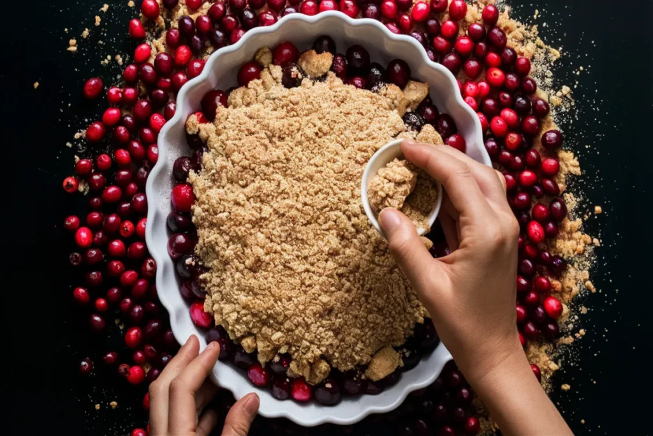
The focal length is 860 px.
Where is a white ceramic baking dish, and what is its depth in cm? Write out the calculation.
Pixel: (178, 145)
Opposite edges: (266, 413), (319, 15)
Span in the image = √((319 - 266)² + (413 - 15)²) = 402 px
True span ≈ 28.0 cm
Depth = focal length × true span / span in the image = 860 × 28.0 / 402 = 59.9 cm
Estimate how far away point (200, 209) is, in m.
0.585
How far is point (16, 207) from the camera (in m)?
0.657
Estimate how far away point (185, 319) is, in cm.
60.0
